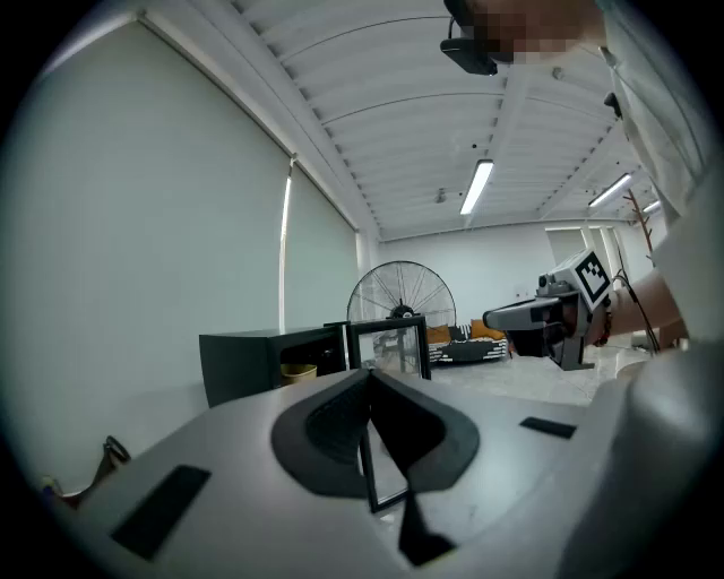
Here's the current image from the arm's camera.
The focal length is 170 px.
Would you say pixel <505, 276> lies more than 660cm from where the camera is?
No.
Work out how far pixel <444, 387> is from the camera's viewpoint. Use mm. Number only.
71
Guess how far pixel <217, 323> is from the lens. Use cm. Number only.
68.7
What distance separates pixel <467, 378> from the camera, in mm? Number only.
2106
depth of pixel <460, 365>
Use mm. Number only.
2646
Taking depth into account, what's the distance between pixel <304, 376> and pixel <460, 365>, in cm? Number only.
308.8
